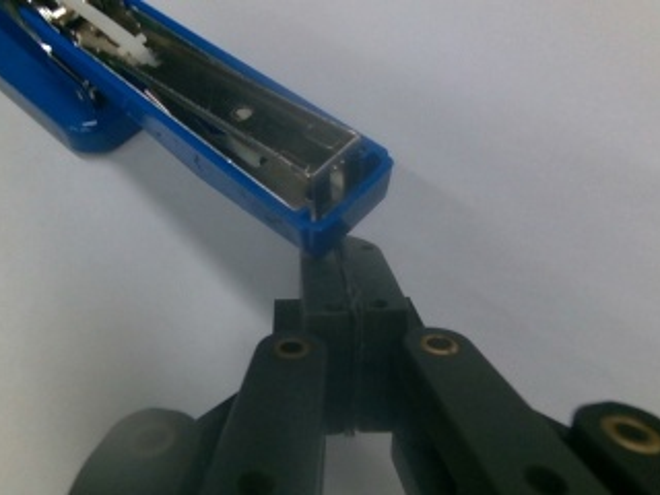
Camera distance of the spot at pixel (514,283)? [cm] 12.6 cm
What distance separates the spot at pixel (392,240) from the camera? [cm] 12.9 cm
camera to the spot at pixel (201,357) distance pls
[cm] 11.1 cm
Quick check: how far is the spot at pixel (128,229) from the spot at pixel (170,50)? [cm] 5.0 cm
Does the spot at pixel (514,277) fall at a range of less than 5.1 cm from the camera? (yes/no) no
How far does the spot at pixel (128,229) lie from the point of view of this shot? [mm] 124 mm
